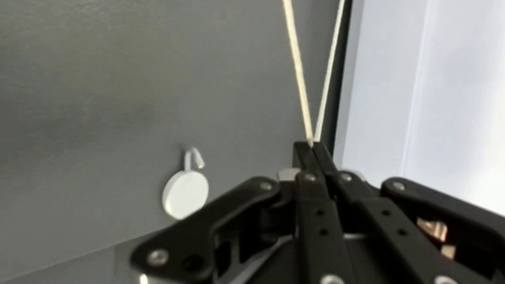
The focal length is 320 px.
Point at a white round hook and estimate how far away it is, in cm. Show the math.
Position in the image: (185, 195)
Endpoints: (172, 216), (204, 162)
Apparent span = √((204 − 172)² + (216 − 162)²) = 63 px
Real span ≈ 4.2 cm
Distance = focal length × real span ÷ apparent span = 320 × 4.2 ÷ 63 = 21.3 cm
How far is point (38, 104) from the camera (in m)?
0.15
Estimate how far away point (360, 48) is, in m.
0.31
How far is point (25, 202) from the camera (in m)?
0.16
